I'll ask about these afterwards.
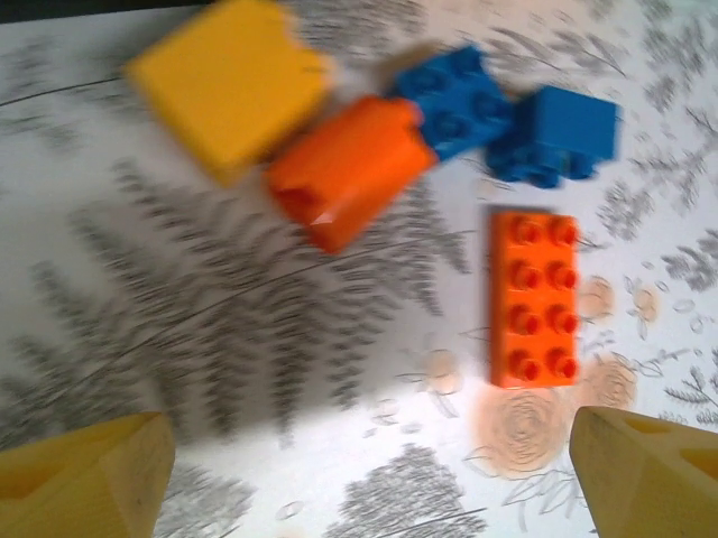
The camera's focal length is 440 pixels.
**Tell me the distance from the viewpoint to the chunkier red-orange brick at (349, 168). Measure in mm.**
118 millimeters

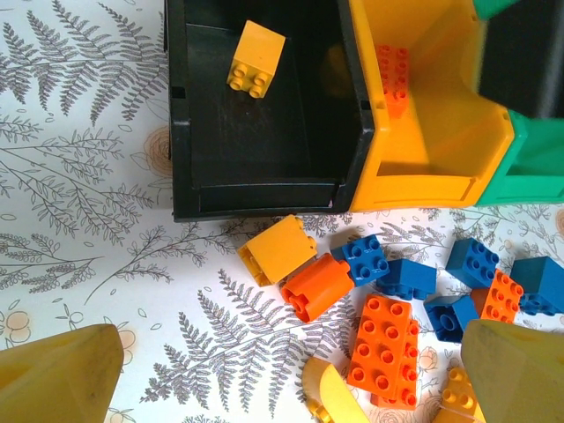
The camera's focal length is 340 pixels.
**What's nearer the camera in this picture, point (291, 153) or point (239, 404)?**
point (239, 404)

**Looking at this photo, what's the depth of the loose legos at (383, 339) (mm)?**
235 millimeters

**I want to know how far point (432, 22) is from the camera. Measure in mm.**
304 millimeters

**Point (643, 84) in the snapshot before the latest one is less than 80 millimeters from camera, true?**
no

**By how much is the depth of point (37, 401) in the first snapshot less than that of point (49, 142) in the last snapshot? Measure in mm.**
100 millimeters

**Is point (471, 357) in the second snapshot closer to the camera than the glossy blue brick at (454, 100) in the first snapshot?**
yes

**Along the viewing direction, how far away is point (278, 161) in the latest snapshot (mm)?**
270 millimeters

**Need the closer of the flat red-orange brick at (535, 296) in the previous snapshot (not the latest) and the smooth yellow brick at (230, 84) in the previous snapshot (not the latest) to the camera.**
the smooth yellow brick

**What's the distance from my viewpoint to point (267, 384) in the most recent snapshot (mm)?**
228 millimeters

